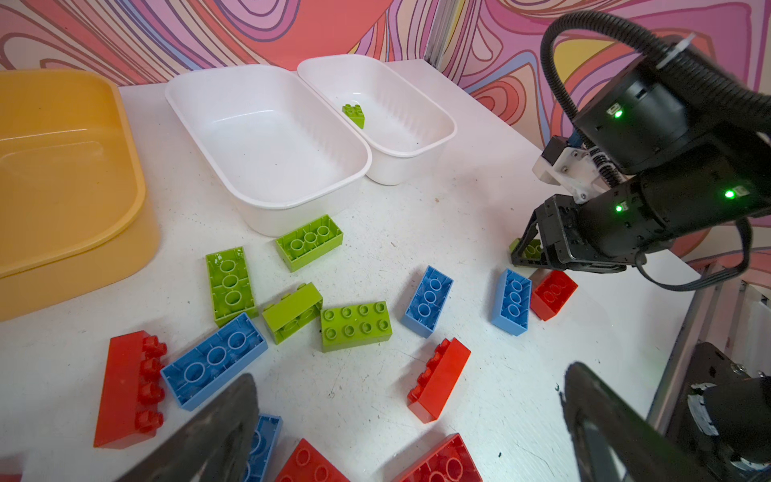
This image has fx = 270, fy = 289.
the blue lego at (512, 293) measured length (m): 0.070
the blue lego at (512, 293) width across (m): 0.041
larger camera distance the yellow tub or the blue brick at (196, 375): yellow tub
